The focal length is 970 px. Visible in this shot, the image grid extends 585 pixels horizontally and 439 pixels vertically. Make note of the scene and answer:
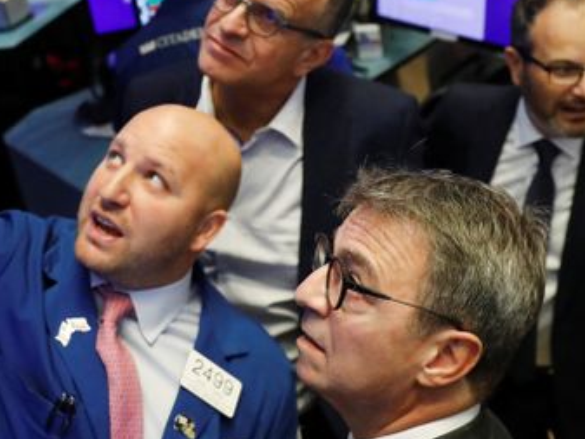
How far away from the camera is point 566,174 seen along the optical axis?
2.19 meters

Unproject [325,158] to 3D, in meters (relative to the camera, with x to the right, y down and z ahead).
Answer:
(0.07, -0.14, 2.24)

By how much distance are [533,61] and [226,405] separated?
3.25 feet

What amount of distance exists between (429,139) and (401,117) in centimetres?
15

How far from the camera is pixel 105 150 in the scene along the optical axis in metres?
3.42

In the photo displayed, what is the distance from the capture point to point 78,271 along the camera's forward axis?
179 centimetres

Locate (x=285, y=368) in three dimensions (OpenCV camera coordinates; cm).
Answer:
(-2, 27, 183)

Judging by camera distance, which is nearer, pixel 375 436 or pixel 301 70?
pixel 375 436

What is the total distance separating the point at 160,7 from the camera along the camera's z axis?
2.96 m

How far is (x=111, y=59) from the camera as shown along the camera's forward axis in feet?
12.2

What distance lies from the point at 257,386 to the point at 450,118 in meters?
0.90

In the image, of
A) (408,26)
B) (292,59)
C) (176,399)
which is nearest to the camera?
(176,399)

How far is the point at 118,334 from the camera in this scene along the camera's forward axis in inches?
69.7

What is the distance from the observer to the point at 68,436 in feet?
5.40

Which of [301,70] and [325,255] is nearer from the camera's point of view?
[325,255]

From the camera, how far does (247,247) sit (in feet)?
7.30

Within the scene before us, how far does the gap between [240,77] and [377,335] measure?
3.11 ft

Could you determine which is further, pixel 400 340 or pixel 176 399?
pixel 176 399

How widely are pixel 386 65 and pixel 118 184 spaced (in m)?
1.90

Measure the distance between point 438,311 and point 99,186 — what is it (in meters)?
0.68

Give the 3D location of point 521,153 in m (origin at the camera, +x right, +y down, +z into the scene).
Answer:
(0.51, -0.15, 2.25)

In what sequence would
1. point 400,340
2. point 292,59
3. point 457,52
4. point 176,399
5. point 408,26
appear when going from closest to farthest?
point 400,340 < point 176,399 < point 292,59 < point 408,26 < point 457,52

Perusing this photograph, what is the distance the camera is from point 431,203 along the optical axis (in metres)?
1.49
